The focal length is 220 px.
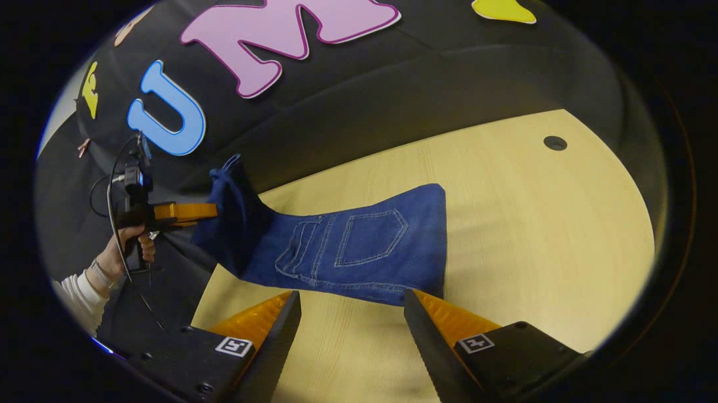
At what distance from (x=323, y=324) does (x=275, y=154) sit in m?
0.491

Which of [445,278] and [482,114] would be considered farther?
[482,114]

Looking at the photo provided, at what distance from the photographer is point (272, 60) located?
302 mm

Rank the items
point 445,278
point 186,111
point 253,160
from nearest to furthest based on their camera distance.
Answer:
point 445,278 → point 186,111 → point 253,160

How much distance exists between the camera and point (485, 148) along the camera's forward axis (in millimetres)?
390

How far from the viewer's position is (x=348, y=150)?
54.7cm

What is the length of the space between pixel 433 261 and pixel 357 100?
0.380 m

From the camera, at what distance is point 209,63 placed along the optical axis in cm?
27.2

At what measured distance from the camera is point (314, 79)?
1.162 ft

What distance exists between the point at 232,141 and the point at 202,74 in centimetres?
23.6

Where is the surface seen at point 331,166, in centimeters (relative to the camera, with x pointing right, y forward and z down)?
(-7.9, 60.8, -11.8)

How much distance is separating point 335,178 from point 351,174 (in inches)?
2.11

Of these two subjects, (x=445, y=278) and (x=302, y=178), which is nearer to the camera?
(x=445, y=278)

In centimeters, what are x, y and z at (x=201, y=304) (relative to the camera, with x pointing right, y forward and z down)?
(-53.6, 49.2, 41.0)

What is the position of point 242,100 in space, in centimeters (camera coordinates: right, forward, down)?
(-26.2, 37.8, -26.3)

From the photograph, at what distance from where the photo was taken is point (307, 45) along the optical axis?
0.283 m

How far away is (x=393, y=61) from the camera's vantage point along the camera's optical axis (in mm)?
320

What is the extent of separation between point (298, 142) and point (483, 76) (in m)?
0.489

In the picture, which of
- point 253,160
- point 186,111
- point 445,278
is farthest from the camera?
point 253,160

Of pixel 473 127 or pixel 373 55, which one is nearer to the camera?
pixel 373 55

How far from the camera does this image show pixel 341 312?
0.300 meters

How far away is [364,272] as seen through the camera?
0.312 meters
